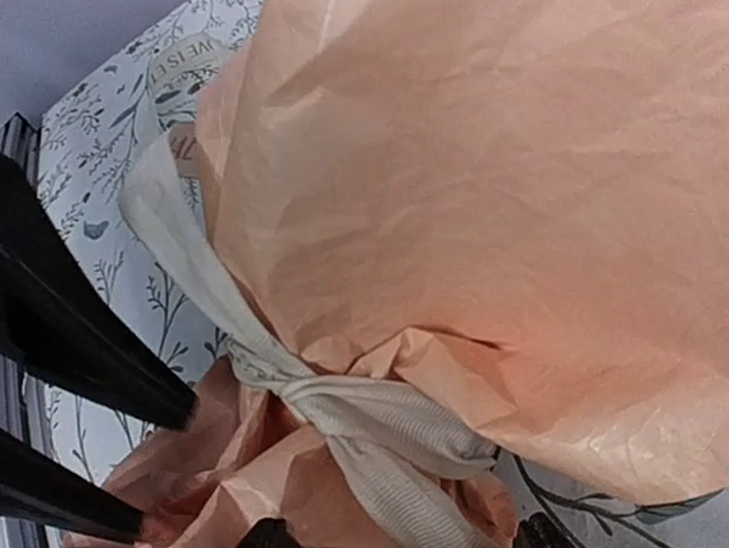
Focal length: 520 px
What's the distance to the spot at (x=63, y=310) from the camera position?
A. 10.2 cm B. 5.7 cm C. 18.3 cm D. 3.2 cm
A

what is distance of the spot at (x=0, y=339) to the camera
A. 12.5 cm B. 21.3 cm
A

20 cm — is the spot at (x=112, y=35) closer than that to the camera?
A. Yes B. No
B

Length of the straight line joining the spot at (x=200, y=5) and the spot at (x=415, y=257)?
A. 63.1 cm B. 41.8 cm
B

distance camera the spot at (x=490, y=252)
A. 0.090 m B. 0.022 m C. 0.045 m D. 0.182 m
A

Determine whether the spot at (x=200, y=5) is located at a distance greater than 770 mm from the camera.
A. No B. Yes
A

